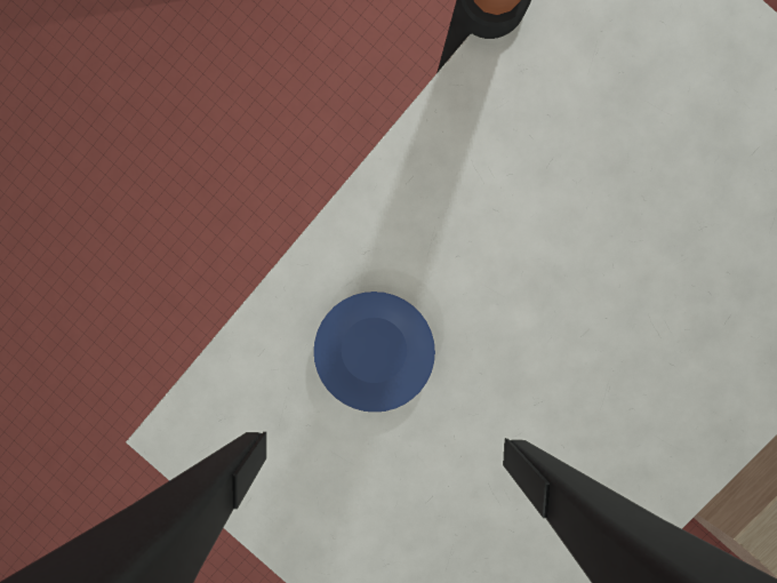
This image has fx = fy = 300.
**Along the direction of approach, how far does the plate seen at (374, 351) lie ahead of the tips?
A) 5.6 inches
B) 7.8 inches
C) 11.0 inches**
C)

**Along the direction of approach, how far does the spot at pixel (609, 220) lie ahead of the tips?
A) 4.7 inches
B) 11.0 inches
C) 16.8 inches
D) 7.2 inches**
B)

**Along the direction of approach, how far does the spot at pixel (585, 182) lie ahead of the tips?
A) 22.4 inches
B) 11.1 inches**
B)

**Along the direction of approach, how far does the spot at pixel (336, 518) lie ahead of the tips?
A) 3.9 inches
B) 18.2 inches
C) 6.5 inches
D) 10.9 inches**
D)

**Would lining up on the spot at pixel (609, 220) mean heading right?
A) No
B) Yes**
B)

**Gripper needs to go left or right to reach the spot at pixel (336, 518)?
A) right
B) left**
B)

